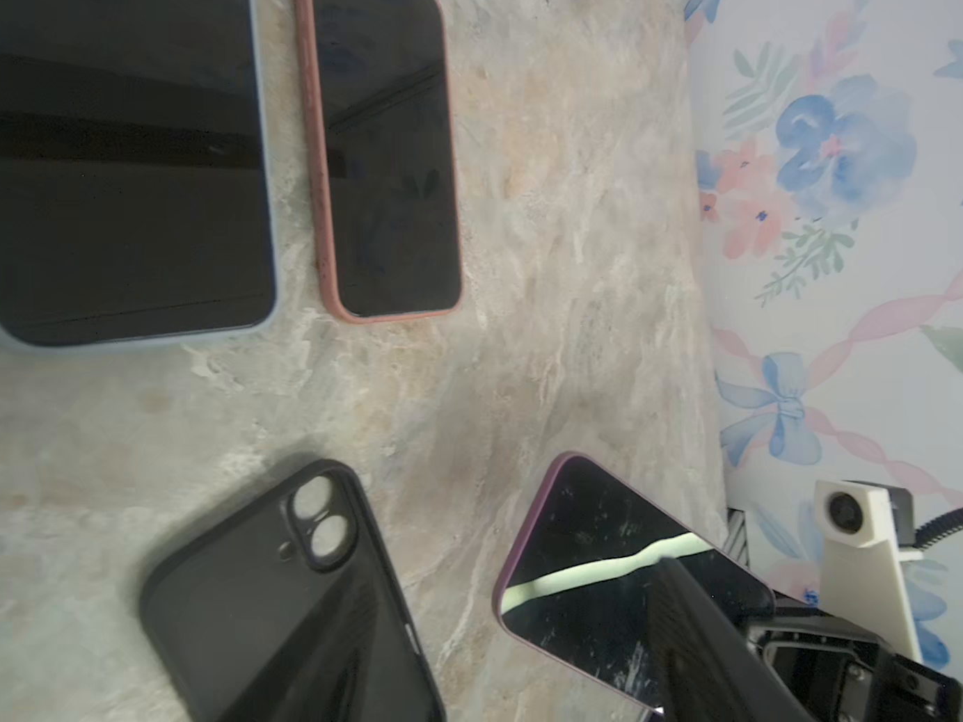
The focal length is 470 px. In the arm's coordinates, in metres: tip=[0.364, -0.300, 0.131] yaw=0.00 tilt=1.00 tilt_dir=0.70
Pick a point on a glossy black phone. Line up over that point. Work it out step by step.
Glossy black phone: pixel (596, 535)
Going straight down, the gripper lands at: (259, 490)
Error right in the image ~ 0.107 m
Error up in the image ~ -0.025 m
Image right, in the arm's axes = (cos(yaw), sin(yaw)) = (cos(0.00), sin(0.00)) = (1.000, 0.000)
Image up, in the arm's axes = (-sin(yaw), cos(yaw)) = (0.000, 1.000)
Move = error right * image right + error up * image up = 0.107 * (1.000, 0.000) + (-0.025) * (0.000, 1.000) = (0.107, -0.025) m
New position = tip + move = (0.364, -0.300) + (0.107, -0.025) = (0.471, -0.325) m
Distance to move = sqrt(0.107**2 + (-0.025)**2) = 0.110 m
Already lined up (within 0.02 m)? 0.110 >= 0.02, so no
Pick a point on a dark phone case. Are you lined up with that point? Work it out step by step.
Dark phone case: pixel (216, 604)
Going straight down, the gripper lands at: (259, 490)
Error right in the image ~ -0.011 m
Error up in the image ~ -0.033 m
Image right, in the arm's axes = (cos(yaw), sin(yaw)) = (cos(0.00), sin(0.00)) = (1.000, 0.000)
Image up, in the arm's axes = (-sin(yaw), cos(yaw)) = (0.000, 1.000)
Move = error right * image right + error up * image up = -0.011 * (1.000, 0.000) + (-0.033) * (0.000, 1.000) = (-0.011, -0.033) m
New position = tip + move = (0.364, -0.300) + (-0.011, -0.033) = (0.353, -0.333) m
Distance to move = sqrt((-0.011)**2 + (-0.033)**2) = 0.035 m
Lined up (within 0.02 m)? 0.035 >= 0.02, so no
